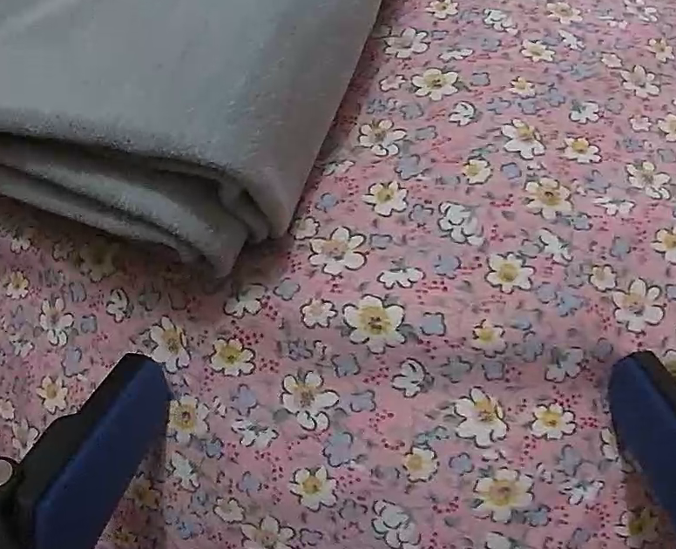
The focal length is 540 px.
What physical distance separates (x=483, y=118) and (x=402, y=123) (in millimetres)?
15

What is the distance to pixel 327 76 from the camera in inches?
3.47

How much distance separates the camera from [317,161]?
0.093 metres

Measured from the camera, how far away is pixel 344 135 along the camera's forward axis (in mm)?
95

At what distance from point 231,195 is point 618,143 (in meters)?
0.069

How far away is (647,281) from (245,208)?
0.064 metres

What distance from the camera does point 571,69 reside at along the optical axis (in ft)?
0.311

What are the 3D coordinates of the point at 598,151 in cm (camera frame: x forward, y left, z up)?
(8.7, -4.7, 2.1)

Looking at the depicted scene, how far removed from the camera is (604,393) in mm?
74

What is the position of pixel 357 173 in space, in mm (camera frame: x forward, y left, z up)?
(91, -3, 17)

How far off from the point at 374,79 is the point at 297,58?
0.022 metres

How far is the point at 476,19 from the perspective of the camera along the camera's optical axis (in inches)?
4.03

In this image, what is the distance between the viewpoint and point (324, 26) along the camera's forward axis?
0.280 ft

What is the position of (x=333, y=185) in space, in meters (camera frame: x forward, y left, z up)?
(0.091, 0.001, 0.015)

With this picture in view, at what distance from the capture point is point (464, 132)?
92 millimetres

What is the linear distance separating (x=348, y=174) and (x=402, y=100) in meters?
0.019

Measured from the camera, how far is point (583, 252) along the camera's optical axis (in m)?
0.080
